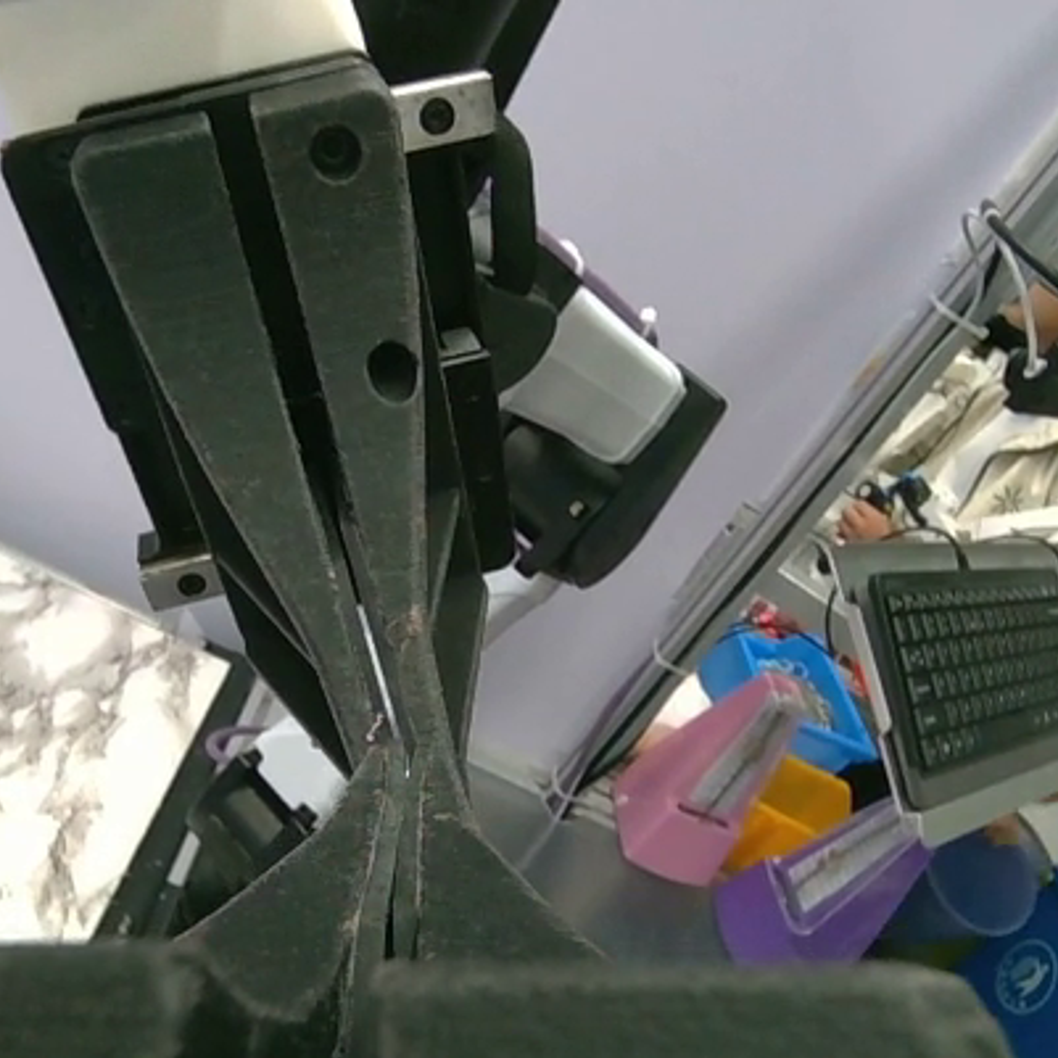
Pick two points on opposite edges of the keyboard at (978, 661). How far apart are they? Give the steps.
Real size: about 13.5 cm
Opposite edges: (959, 572), (1002, 765)
Apparent size = sqrt((1002 - 959)^2 + (765 - 572)^2) = 198 px
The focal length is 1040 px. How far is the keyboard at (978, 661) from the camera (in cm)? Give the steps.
Distance = focal length * real size / apparent size = 1040 * 13.5 / 198 = 70.9 cm
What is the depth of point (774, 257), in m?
0.691
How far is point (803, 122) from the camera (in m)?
0.645
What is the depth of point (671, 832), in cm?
92.4
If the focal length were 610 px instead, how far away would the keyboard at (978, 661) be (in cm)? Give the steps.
Distance = focal length * real size / apparent size = 610 * 13.5 / 198 = 41.6 cm
